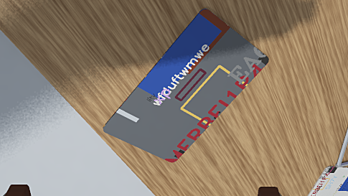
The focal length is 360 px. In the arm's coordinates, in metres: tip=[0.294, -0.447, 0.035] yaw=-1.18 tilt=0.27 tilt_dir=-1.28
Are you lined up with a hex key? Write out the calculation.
Hex key: pixel (346, 141)
Going straight down, the gripper lands at: (114, 73)
Error right in the picture ≈ 0.155 m
Error up in the picture ≈ -0.077 m
Picture right, in the arm's axes = (cos(yaw), sin(yaw)) = (cos(-1.18), sin(-1.18)) = (0.381, -0.925)
Picture up, in the arm's axes = (-sin(yaw), cos(yaw)) = (0.925, 0.381)
Move = error right * picture right + error up * picture up = 0.155 * (0.381, -0.925) + (-0.077) * (0.925, 0.381) = (-0.012, -0.173) m
Goal = tip + move = (0.294, -0.447) + (-0.012, -0.173) = (0.282, -0.620) m
Distance to move = sqrt((-0.012)^2 + (-0.173)^2) = 0.173 m
Lined up (within 0.02 m)? 0.173 >= 0.02, so no
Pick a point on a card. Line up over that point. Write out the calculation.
Card: pixel (187, 88)
Going straight down, the gripper lands at: (114, 73)
Error right in the picture ≈ 0.038 m
Error up in the picture ≈ -0.015 m
Picture right, in the arm's axes = (cos(yaw), sin(yaw)) = (cos(-1.18), sin(-1.18)) = (0.381, -0.925)
Picture up, in the arm's axes = (-sin(yaw), cos(yaw)) = (0.925, 0.381)
Move = error right * picture right + error up * picture up = 0.038 * (0.381, -0.925) + (-0.015) * (0.925, 0.381) = (0.001, -0.041) m
Goal = tip + move = (0.294, -0.447) + (0.001, -0.041) = (0.295, -0.488) m
Distance to move = sqrt(0.001^2 + (-0.041)^2) = 0.041 m
Lined up already (within 0.02 m)? 0.041 >= 0.02, so no
